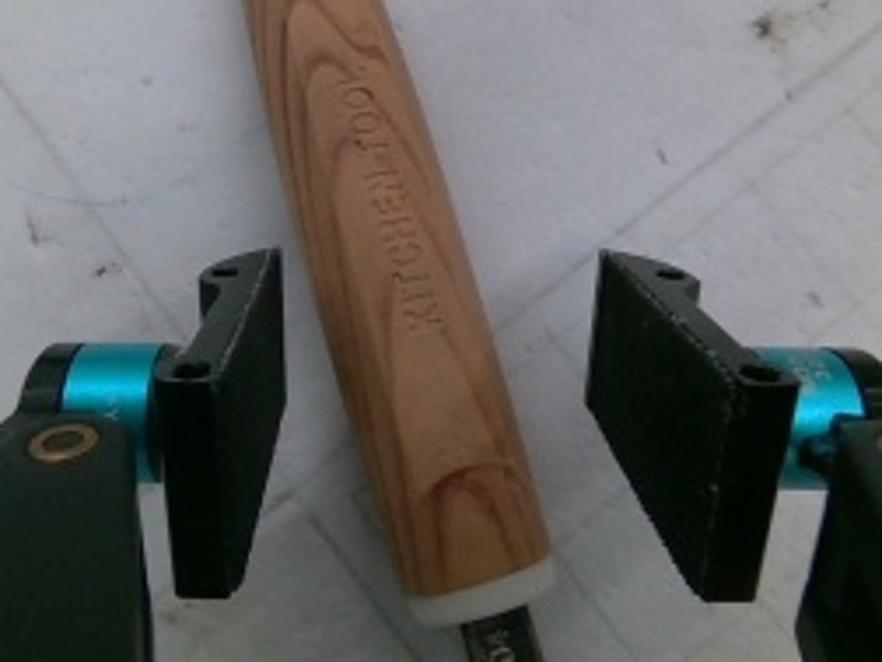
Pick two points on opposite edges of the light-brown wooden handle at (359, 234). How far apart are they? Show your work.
Physical span ≈ 2.2 cm
Endpoints: (306, 250), (454, 207)
Span in the image = √((454 − 306)² + (250 − 207)²) = 154 px
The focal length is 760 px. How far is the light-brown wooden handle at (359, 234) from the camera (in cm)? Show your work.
Depth = focal length × physical span / span in the image = 760 × 2.2 / 154 = 10.9 cm
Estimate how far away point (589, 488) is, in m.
0.11
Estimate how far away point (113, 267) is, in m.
0.12
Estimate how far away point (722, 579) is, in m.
0.07
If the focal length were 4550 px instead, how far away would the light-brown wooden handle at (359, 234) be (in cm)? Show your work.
Depth = focal length × physical span / span in the image = 4550 × 2.2 / 154 = 65.0 cm
